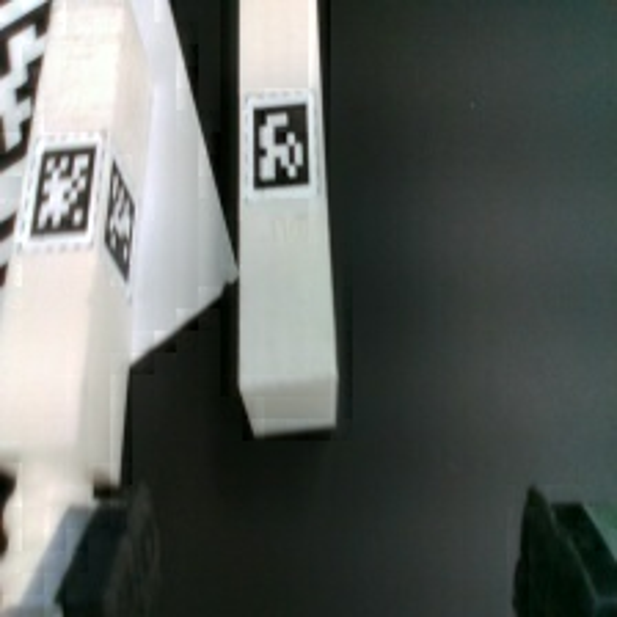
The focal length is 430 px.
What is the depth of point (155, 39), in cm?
20.7
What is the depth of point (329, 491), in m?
0.154
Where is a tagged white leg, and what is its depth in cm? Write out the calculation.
Pixel: (290, 249)
Opposite edges: (241, 218), (326, 218)
Apparent size = 326 - 241 = 85 px
Actual size ≈ 2.9 cm
Depth = focal length · actual size / apparent size = 430 · 2.9 / 85 = 14.7 cm
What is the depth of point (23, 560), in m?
0.126
